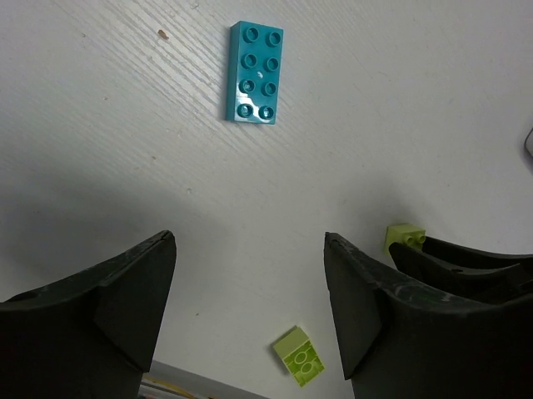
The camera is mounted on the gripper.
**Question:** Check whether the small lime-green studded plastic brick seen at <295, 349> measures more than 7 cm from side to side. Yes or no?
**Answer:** no

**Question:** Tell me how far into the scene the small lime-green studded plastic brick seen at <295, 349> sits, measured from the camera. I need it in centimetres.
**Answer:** 29.7 cm

